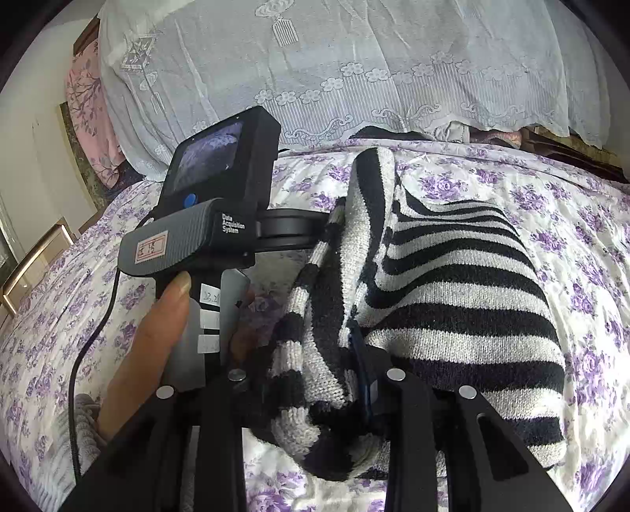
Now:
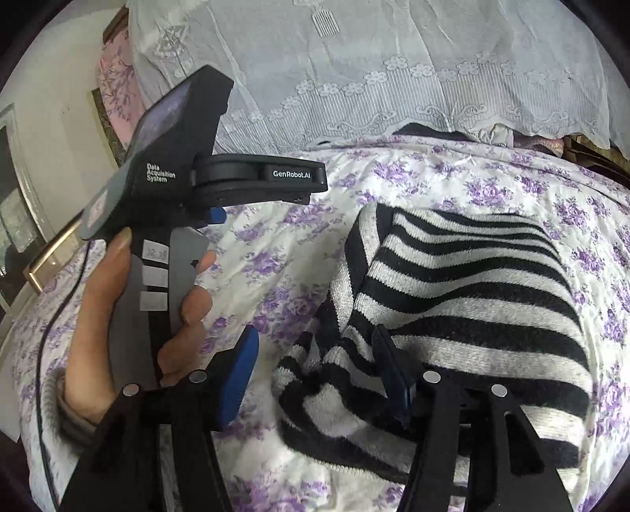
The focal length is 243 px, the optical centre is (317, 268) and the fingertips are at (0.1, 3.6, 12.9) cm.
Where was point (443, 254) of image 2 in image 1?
[405, 242]
